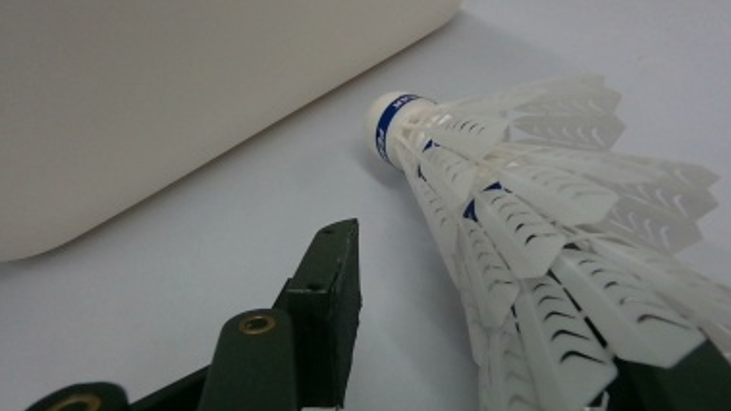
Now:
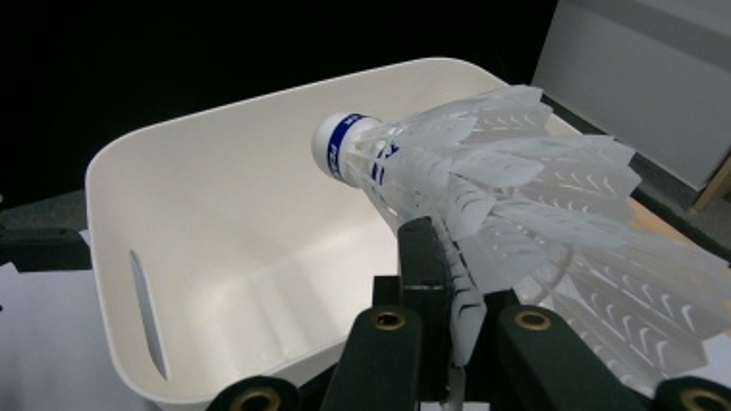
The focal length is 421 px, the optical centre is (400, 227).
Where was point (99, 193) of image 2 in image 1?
out of view
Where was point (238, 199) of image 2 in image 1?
out of view
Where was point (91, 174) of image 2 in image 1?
out of view
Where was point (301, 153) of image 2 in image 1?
out of view
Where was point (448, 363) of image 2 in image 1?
on the gripper
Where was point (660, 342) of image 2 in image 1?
moved
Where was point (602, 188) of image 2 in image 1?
moved
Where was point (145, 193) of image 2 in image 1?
out of view
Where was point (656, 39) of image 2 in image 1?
out of view
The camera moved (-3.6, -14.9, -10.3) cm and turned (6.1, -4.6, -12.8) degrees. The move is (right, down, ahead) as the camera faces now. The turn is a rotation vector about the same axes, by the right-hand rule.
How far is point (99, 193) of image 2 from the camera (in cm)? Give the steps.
In image 1: out of view, so can't triangulate
Depth ≈ 21.2 cm
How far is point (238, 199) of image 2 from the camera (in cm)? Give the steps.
In image 1: out of view, so can't triangulate
Depth ≈ 30.3 cm
